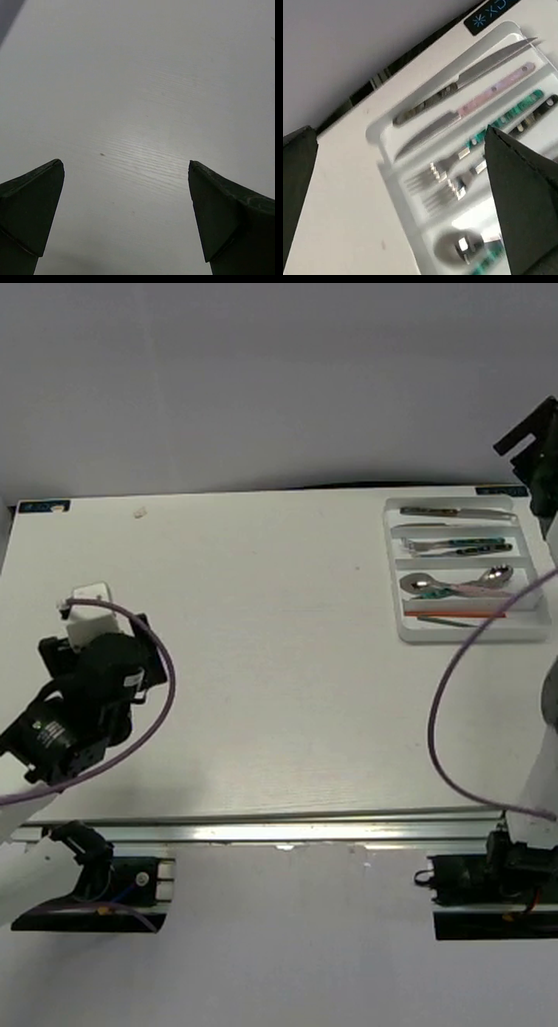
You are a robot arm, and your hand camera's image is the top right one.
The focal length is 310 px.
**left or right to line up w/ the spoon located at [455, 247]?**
Right.

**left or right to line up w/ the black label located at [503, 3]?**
Right.

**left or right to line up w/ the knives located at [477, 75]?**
Right.

